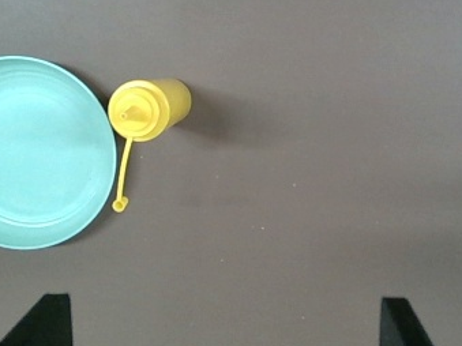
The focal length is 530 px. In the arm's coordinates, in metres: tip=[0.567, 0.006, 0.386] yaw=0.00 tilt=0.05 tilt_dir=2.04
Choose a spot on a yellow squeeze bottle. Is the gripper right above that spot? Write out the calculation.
Yellow squeeze bottle: at (145, 108)
Where the gripper would land: (259, 146)
Error right in the picture ≈ -0.081 m
Error up in the picture ≈ 0.050 m
Picture right, in the arm's axes = (cos(yaw), sin(yaw)) = (cos(0.00), sin(0.00)) = (1.000, 0.000)
Picture up, in the arm's axes = (-sin(yaw), cos(yaw)) = (0.000, 1.000)
Move = error right · picture right + error up · picture up = -0.081 · (1.000, 0.000) + 0.050 · (0.000, 1.000) = (-0.081, 0.050) m
New position = tip + move = (0.567, 0.006) + (-0.081, 0.050) = (0.486, 0.056) m
Length of the move = √((-0.081)² + 0.050²) = 0.095 m
Lined up (within 0.02 m)? 0.095 ≥ 0.02, so no
